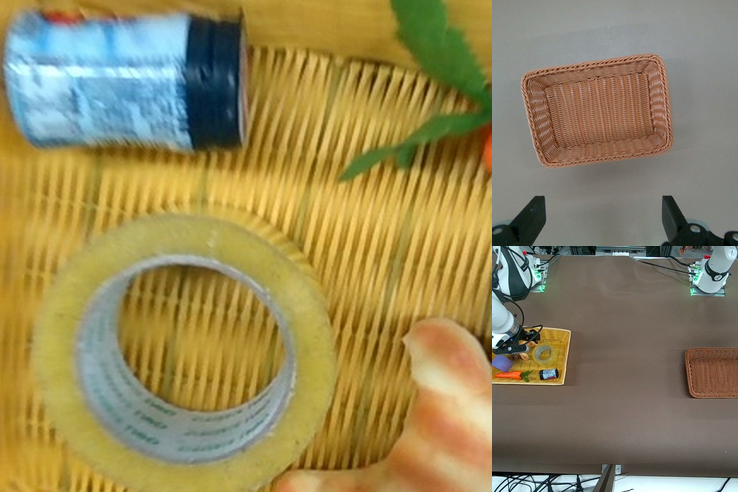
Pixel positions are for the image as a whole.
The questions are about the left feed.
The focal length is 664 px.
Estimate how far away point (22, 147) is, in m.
0.27
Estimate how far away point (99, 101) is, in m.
0.22
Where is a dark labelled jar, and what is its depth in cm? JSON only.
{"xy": [121, 79], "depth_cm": 22.2}
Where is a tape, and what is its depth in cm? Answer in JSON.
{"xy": [186, 356], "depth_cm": 29.9}
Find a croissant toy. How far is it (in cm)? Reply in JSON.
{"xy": [424, 456], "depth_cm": 27.3}
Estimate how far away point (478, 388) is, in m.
0.27
